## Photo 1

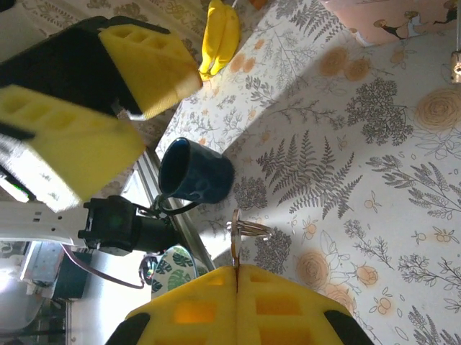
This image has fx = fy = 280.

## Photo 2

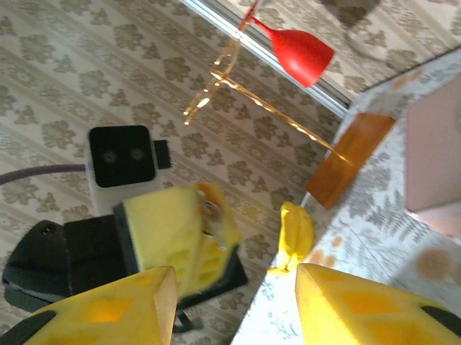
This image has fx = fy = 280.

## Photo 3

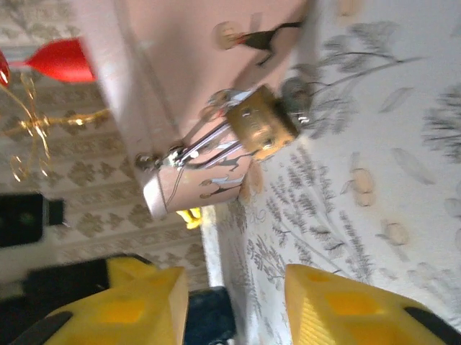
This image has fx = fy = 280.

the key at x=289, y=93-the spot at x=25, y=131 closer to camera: The key at x=289, y=93.
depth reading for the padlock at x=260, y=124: 13 centimetres.
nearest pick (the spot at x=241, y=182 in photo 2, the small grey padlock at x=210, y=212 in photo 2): The small grey padlock at x=210, y=212 in photo 2.
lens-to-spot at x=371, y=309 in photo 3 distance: 7 centimetres.
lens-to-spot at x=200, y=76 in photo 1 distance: 15 centimetres.
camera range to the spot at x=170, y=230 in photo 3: 81 centimetres.
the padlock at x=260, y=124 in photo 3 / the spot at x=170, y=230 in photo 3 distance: 73 centimetres.
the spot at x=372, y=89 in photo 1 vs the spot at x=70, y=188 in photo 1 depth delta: 19 centimetres.
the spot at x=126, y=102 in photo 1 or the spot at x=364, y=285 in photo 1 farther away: The spot at x=364, y=285 in photo 1.
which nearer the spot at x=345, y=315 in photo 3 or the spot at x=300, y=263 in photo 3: The spot at x=345, y=315 in photo 3.
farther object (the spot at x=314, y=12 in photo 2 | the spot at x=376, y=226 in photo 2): The spot at x=314, y=12 in photo 2.
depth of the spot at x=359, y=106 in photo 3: 9 centimetres.
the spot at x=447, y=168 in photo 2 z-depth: 28 centimetres.
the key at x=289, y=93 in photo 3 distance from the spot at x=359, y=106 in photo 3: 5 centimetres.
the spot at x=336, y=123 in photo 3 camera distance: 11 centimetres.
